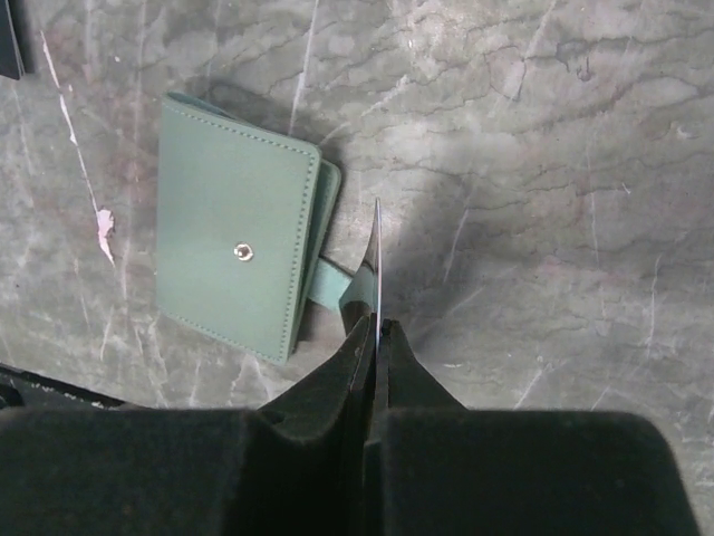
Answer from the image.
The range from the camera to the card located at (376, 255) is 196 mm.
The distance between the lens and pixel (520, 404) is 195 mm.
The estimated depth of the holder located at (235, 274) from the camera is 210 mm.
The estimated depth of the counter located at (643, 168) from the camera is 140 mm.
